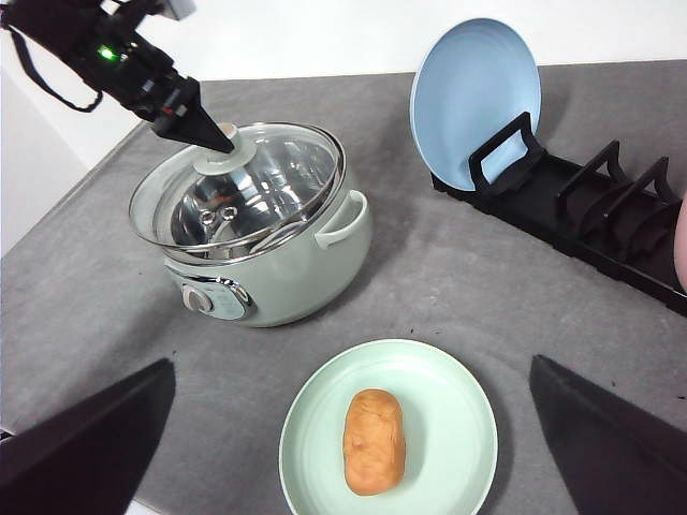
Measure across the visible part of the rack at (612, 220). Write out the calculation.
Physical span ≈ 12.9 cm
Opposite edges: (557, 249), (612, 141)
Apparent span = √((612 - 557)² + (249 - 141)²) = 121 px
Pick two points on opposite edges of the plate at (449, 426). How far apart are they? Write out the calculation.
Physical span ≈ 19.7 cm
Opposite edges: (283, 427), (495, 427)
Apparent span = 495 - 283 = 212 px
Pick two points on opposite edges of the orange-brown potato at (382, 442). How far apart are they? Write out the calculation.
Physical span ≈ 5.2 cm
Opposite edges: (344, 442), (404, 442)
Apparent span = 404 - 344 = 60 px
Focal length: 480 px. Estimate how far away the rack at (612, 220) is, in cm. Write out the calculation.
Depth = focal length × physical span / apparent span = 480 × 12.9 / 121 = 51.2 cm
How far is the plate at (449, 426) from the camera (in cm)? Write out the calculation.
Depth = focal length × physical span / apparent span = 480 × 19.7 / 212 = 44.6 cm
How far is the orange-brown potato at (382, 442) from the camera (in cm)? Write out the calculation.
Depth = focal length × physical span / apparent span = 480 × 5.2 / 60 = 41.6 cm
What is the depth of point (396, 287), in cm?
58.2
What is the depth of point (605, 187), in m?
0.576
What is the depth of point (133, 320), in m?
0.666
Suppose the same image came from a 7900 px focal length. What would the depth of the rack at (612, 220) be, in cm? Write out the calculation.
Depth = focal length × physical span / apparent span = 7900 × 12.9 / 121 = 842.2 cm
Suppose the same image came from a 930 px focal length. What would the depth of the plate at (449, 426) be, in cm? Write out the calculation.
Depth = focal length × physical span / apparent span = 930 × 19.7 / 212 = 86.4 cm
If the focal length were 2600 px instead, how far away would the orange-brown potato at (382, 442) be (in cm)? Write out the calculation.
Depth = focal length × physical span / apparent span = 2600 × 5.2 / 60 = 225.3 cm
